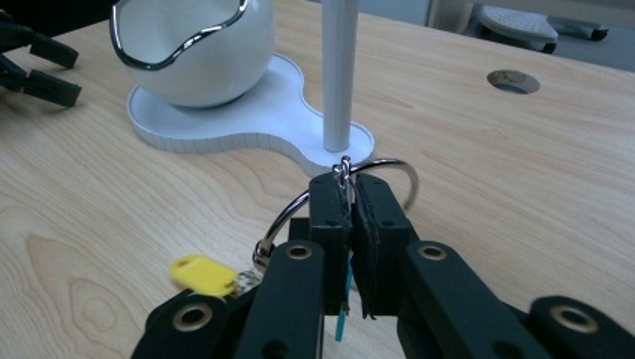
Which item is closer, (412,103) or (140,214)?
(140,214)

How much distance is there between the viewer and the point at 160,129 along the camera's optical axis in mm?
270

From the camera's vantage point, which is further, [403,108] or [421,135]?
[403,108]

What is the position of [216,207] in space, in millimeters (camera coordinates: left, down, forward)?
(70, 19, 226)

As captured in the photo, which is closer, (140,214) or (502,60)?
(140,214)

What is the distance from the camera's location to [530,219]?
21.0 cm

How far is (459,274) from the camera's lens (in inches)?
2.52

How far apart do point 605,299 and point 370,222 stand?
0.574ft

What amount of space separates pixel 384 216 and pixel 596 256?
0.613ft

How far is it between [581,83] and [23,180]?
51.1cm

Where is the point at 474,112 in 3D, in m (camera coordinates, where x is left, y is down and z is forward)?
(-0.142, -0.060, 0.294)

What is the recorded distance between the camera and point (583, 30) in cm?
179.3

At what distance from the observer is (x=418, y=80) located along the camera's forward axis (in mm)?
338

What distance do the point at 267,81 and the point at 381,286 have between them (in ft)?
0.91

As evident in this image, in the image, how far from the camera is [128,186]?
0.24 metres

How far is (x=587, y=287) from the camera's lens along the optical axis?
0.582 ft

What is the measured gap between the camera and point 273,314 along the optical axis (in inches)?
2.13
